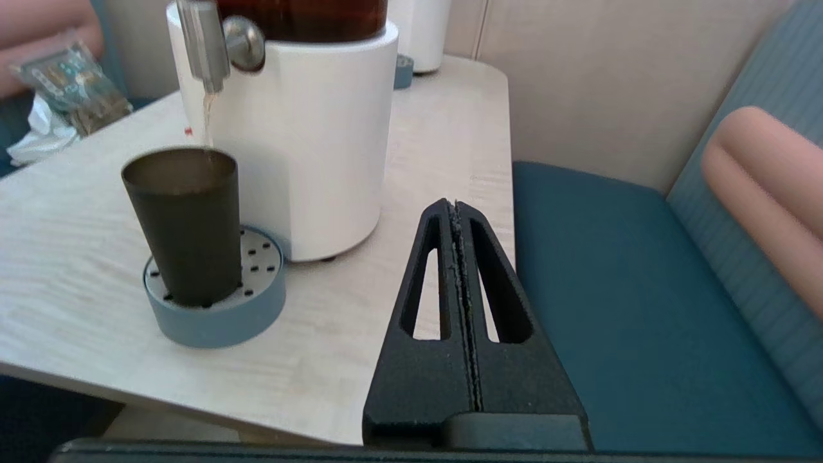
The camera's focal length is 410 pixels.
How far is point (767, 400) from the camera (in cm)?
75.6
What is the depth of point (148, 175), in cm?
31.7
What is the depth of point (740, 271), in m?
0.997
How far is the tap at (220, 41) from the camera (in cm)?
30.1
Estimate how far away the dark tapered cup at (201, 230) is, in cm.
33.7
